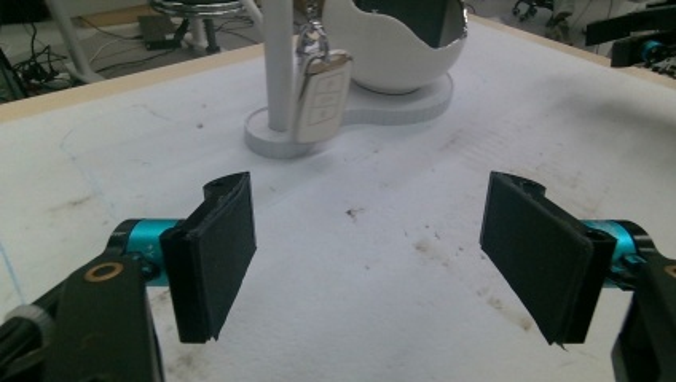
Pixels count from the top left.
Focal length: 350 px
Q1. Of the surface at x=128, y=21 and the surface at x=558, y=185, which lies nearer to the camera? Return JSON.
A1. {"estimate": "surface at x=558, y=185"}

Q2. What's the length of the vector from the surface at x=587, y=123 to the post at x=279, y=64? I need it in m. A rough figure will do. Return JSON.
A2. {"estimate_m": 0.33}

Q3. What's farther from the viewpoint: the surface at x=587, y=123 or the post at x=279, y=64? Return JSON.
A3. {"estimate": "surface at x=587, y=123"}

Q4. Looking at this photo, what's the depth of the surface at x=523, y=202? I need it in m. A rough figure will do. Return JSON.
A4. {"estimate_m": 0.09}

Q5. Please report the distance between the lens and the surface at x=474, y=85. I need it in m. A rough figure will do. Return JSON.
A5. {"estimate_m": 0.40}

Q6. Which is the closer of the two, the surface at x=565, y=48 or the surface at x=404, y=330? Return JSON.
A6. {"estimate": "surface at x=404, y=330"}

